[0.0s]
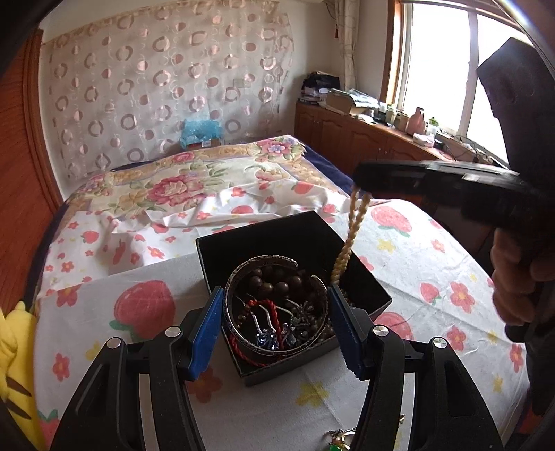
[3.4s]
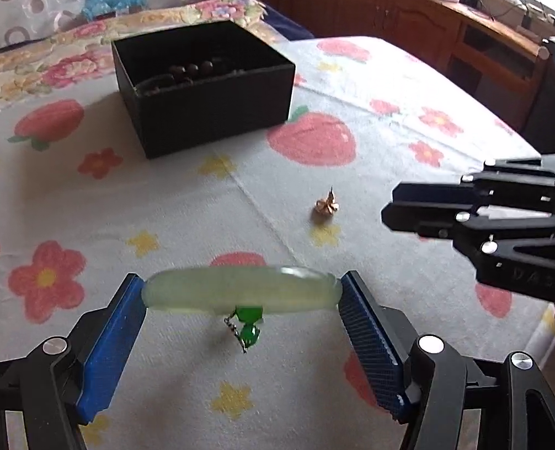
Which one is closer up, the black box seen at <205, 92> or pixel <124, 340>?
It looks like pixel <124, 340> is nearer.

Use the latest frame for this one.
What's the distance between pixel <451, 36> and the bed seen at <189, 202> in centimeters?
Just about 137.0 centimeters.

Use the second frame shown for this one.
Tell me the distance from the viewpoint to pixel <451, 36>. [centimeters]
Looks like 108.6 centimeters.

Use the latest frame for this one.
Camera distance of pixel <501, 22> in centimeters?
Around 107.2 centimeters.

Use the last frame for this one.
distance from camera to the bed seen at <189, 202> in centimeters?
Depth: 22.2 centimeters.

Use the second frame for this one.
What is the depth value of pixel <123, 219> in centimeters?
Approximately 20.7 centimeters.

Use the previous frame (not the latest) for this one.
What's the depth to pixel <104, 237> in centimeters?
Roughly 58.8 centimeters.

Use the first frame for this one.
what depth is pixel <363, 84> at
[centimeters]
Estimated at 153.6 centimeters.

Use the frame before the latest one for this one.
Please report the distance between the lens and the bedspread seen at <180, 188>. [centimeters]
The camera is 89.5 centimeters from the bedspread seen at <180, 188>.

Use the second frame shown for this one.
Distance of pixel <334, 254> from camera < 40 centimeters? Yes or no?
Yes

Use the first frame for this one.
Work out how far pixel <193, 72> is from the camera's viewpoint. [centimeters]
Estimated at 130.3 centimeters.

